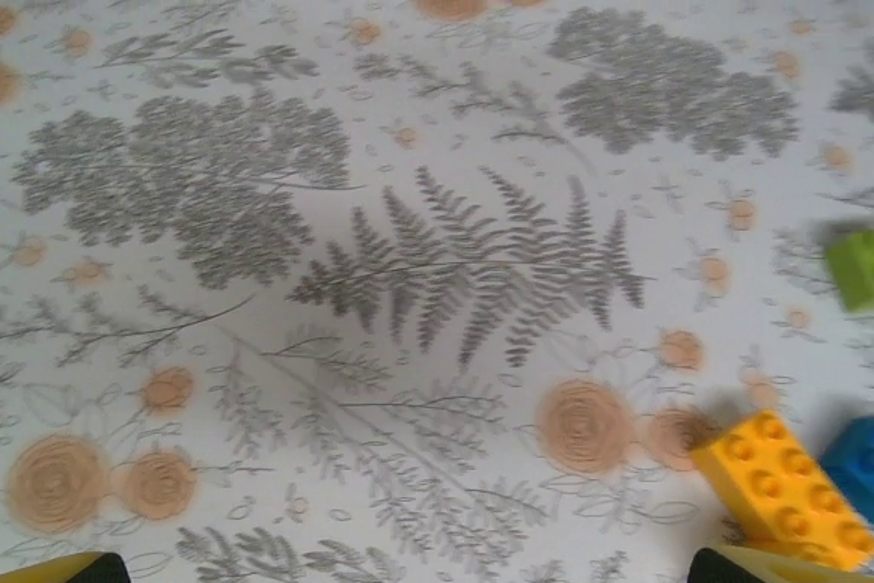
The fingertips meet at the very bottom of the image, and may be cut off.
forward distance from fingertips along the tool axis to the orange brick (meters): 0.108
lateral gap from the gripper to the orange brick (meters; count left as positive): -0.144
